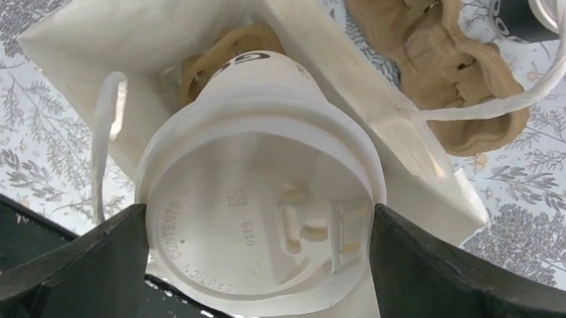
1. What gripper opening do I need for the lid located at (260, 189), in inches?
3in
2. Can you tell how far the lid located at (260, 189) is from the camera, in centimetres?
14cm
